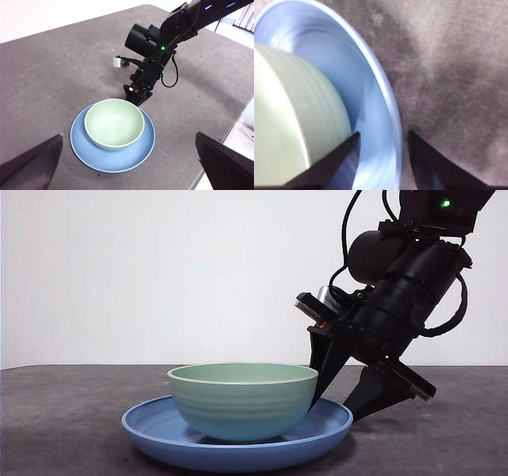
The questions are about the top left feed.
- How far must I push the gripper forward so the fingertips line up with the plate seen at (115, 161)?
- The plate seen at (115, 161): 22.1 centimetres.
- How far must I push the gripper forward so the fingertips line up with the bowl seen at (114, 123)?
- The bowl seen at (114, 123): 31.0 centimetres.
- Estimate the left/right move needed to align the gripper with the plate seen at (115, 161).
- Approximately 3.5 centimetres to the left.
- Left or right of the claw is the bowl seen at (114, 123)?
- Left, as far as I can tell.
